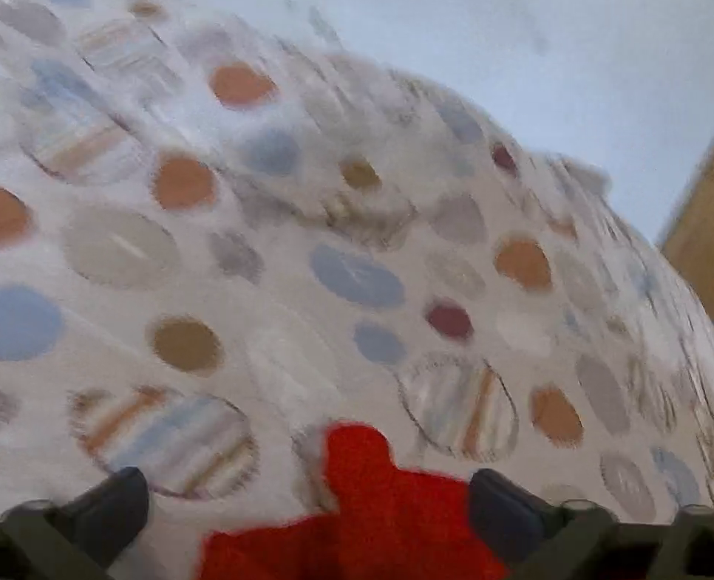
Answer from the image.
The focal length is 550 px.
How far does the spot at (214, 22) sit from the spot at (636, 83) in millimeters? Leave out the unit.

1201

How far away does the spot at (587, 258) sit from the point where this was shot in millimeters? Leave out the unit.

548

Camera-to-spot at (386, 37) range in millimeters? Leave out the unit.

1240

Depth check: is the spot at (636, 83) in front of the spot at (230, 321) from the camera's point of view?

No.

The spot at (230, 321) is how far from the spot at (622, 293) in millimeters? Leave out the unit.

446

camera to the spot at (301, 65) distance pls
In millimeters, please. Leave out the unit.

512

How much distance separates the camera from the spot at (622, 293) in millimeters? Leave out the unit.

554

